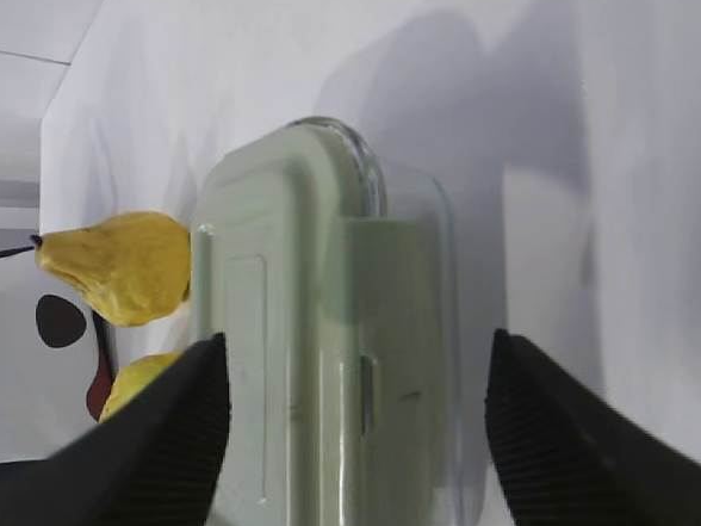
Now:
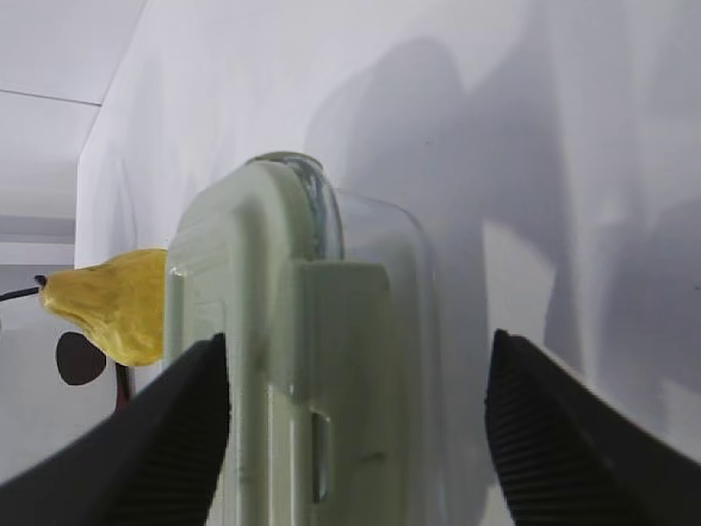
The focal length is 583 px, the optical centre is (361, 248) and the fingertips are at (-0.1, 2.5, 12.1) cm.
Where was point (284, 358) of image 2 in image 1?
[335, 307]
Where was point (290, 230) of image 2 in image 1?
[340, 189]
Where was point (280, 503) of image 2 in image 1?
[331, 438]
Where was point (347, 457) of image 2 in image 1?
[390, 395]
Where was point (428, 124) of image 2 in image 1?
[447, 91]
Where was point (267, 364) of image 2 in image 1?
[318, 312]
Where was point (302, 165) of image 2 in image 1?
[344, 131]
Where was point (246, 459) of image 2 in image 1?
[296, 399]
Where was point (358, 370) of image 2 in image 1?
[400, 317]
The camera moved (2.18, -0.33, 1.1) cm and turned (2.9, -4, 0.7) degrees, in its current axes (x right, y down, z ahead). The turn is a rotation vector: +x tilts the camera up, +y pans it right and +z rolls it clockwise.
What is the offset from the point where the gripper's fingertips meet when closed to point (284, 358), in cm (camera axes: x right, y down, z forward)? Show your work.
Match in image 1: (335, 307)
Lens distortion: small
Without the rotation = (335, 307) rotated by (-2.9, 4, -0.7) degrees = (377, 337)
Shift in x = 377 - 284 = 93 px
Pixels from centre = 377 - 361 = 16 px
Depth = (focal length * move right - pixels from centre * move ahead) / shift = (583 * 2.18 - 16 * 1.1) / 93 = (1270.94 - 17.6) / 93 = 1253.34 / 93 = 13.5 cm
Right of the camera = (x - centre x) * depth / focal length = (284 - 361) * 13.5 / 583 = -1.8 cm
Down from the camera = (y - centre y) * depth / focal length = (358 - 248) * 13.5 / 583 = 2.5 cm
Offset = (right, down, depth) - fingertips = (-1.8, 2.5, 13.5) - (-0.1, 2.5, 12.1) = (-1.7, 0.0, 1.4) cm
If I closed now, would that point be between the fingertips? maybe
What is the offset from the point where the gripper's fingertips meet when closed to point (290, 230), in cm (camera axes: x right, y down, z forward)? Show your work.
Match in image 1: (340, 189)
Lens distortion: small
Without the rotation = (340, 189) rotated by (-2.9, 4, -0.7) degrees = (380, 219)
Shift in x = 380 - 290 = 90 px
Pixels from centre = 380 - 361 = 19 px
Depth = (focal length * move right - pixels from centre * move ahead) / shift = (583 * 2.18 - 19 * 1.1) / 90 = (1270.94 - 20.9) / 90 = 1250.04 / 90 = 13.9 cm
Right of the camera = (x - centre x) * depth / focal length = (290 - 361) * 13.9 / 583 = -1.7 cm
Down from the camera = (y - centre y) * depth / focal length = (230 - 248) * 13.9 / 583 = -0.4 cm
Offset = (right, down, depth) - fingertips = (-1.7, -0.4, 13.9) - (-0.1, 2.5, 12.1) = (-1.6, -2.9, 1.8) cm
If I closed now, would that point be between the fingertips? no
